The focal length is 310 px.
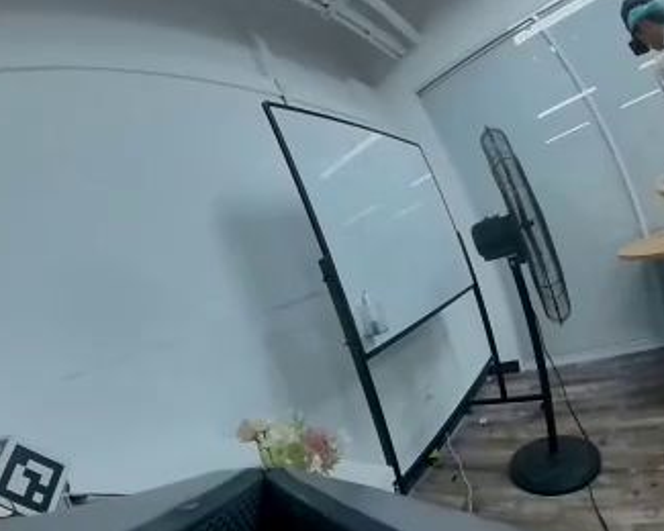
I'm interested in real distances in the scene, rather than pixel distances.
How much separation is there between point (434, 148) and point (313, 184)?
189.3cm

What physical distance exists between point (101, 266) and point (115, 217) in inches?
6.74

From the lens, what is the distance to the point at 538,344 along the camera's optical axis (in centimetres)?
117.1

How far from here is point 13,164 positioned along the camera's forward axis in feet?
2.033

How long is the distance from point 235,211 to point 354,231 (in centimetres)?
45.2

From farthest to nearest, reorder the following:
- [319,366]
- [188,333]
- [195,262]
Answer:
[319,366] → [195,262] → [188,333]

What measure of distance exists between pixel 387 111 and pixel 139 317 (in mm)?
2678

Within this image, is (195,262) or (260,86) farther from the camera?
(260,86)

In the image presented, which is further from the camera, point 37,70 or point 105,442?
point 37,70

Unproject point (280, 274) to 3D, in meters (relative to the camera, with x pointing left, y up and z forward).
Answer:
(0.196, -0.034, 1.194)

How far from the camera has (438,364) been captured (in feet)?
6.061

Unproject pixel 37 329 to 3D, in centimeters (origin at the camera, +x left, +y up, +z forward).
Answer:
(72.9, -13.7, 55.0)

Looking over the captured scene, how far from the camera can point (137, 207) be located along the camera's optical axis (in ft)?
2.861

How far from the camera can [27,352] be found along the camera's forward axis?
1.685ft

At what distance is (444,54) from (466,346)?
2.295 meters

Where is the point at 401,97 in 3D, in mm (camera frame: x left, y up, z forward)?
(-630, 1462, 2635)

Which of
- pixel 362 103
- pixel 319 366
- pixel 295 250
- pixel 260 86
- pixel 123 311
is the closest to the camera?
pixel 123 311

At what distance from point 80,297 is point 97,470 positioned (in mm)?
469

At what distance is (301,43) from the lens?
7.202 feet

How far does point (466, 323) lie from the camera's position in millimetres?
2350

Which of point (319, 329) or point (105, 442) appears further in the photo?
point (319, 329)

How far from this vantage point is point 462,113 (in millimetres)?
2375

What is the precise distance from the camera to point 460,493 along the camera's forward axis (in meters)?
1.178
